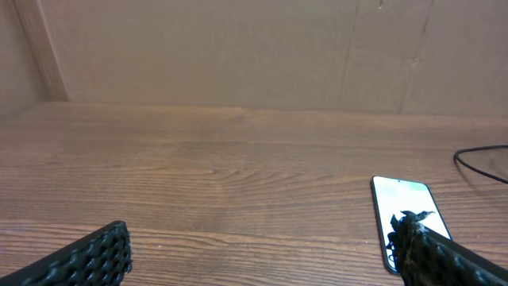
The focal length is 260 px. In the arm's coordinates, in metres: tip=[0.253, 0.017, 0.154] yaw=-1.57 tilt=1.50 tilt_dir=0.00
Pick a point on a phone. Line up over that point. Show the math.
Phone: pixel (399, 195)
Where the gripper would land: below the image
Gap right in the image: about 0.202 m
Gap up in the image: about 0.201 m
Image right, in the arm's axes = (cos(yaw), sin(yaw)) = (cos(-1.57), sin(-1.57)) = (0.001, -1.000)
Image up, in the arm's axes = (-sin(yaw), cos(yaw)) = (1.000, 0.001)
Move = gap right * image right + gap up * image up = 0.202 * (0.001, -1.000) + 0.201 * (1.000, 0.001) = (0.201, -0.202) m
Goal = tip + move = (0.253, 0.017) + (0.201, -0.202) = (0.454, -0.185) m
Length of the move = sqrt(0.201^2 + (-0.202)^2) = 0.285 m
Lined up before moving (within 0.02 m)? 0.285 >= 0.02, so no
